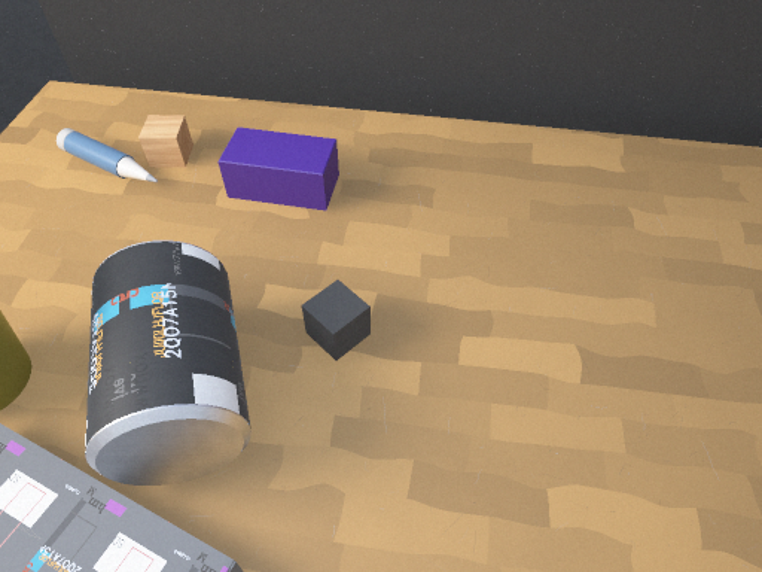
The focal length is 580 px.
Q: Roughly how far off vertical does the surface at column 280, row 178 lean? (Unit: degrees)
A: 0
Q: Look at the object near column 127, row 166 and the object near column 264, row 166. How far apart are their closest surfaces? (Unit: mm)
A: 53
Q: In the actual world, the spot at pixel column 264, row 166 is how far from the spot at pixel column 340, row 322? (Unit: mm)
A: 142
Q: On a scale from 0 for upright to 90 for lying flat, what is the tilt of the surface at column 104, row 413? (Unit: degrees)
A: 57
